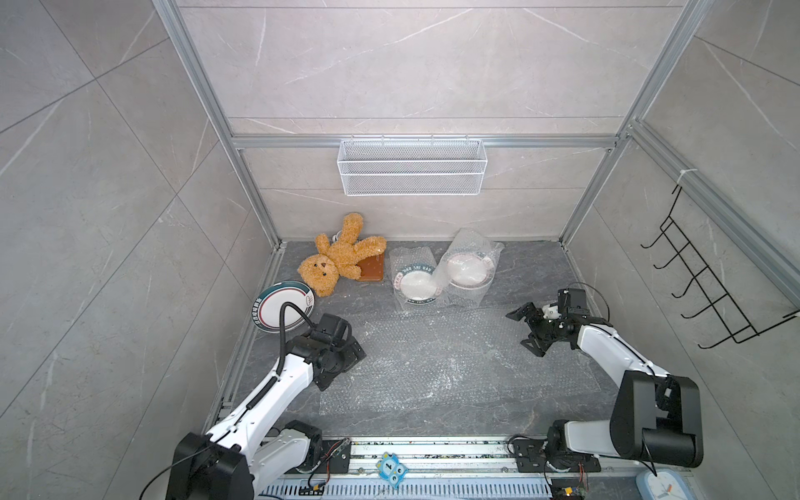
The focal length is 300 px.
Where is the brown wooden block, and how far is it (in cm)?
(372, 266), 110.7 cm
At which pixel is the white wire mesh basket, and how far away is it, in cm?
(431, 162), 87.3 cm
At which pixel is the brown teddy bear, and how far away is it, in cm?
(320, 271), 101.9 cm
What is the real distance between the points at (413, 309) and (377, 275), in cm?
18.8
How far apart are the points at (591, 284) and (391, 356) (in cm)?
78.5
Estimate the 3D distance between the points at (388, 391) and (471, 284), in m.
0.446
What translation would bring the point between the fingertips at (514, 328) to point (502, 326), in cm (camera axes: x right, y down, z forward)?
-1.2, 0.8, 7.6
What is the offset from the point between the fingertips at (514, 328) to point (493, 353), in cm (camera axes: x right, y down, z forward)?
-5.8, 7.9, 1.1
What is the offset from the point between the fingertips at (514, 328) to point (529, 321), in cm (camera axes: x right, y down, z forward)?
0.4, -4.1, -10.4
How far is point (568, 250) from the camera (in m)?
1.268
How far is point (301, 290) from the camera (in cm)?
105.0
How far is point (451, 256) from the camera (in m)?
1.140
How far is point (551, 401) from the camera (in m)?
0.842
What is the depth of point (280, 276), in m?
1.121
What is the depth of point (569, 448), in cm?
63.4
